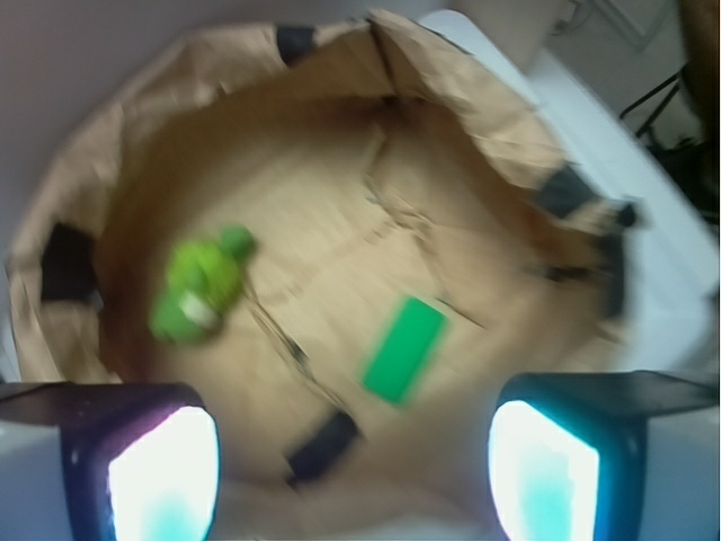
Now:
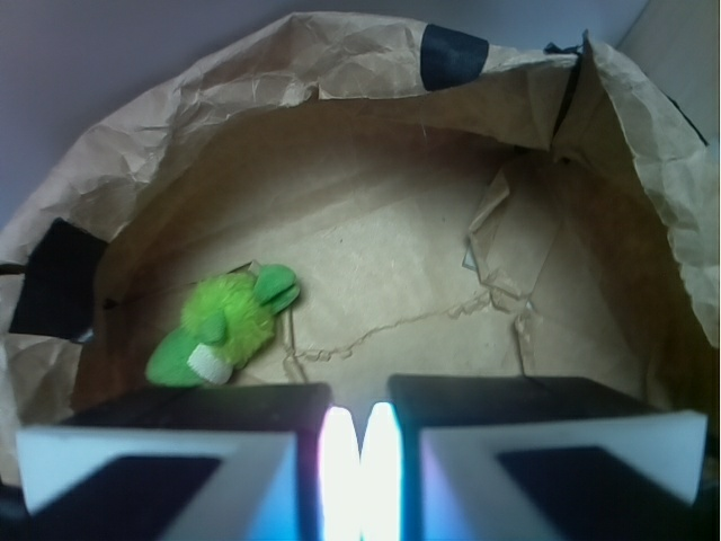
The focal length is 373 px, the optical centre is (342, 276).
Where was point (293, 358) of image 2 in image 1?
[257, 304]
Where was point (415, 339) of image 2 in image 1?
[346, 265]
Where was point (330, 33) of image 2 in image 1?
[215, 45]
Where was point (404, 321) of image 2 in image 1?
[335, 253]
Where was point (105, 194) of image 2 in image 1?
[84, 195]
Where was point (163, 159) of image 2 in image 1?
[122, 165]
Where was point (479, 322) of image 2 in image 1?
[391, 241]
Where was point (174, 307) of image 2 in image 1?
[151, 290]
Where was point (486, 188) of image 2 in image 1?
[371, 139]
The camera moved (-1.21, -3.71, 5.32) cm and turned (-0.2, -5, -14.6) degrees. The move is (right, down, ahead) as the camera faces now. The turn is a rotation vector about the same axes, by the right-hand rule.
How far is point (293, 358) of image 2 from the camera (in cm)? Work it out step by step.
Match in image 1: (257, 304)
Lens distortion: small
Corrected for the turn = (257, 304) rotated by (0.2, 5, 14.6) degrees = (286, 284)
Parallax in y = 284 - 358 = -74 px
Pixels from centre = 284 - 276 = 8 px
Depth = (focal length * move down - pixels from centre * move ahead) / parallax = (373 * (-3.71) - 8 * 5.32) / (-74) = (-1383.83 - 42.56) / (-74) = -1426.39 / (-74) = 19.3 cm
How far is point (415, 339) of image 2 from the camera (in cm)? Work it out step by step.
Match in image 1: (346, 265)
Lens distortion: small
Corrected for the turn = (346, 265) rotated by (0.2, 5, 14.6) degrees = (381, 269)
Parallax in y = 269 - 339 = -70 px
Pixels from centre = 269 - 276 = -7 px
Depth = (focal length * move down - pixels from centre * move ahead) / parallax = (373 * (-3.71) - (-7) * 5.32) / (-70) = (-1383.83 - (-37.24)) / (-70) = -1346.59 / (-70) = 19.2 cm
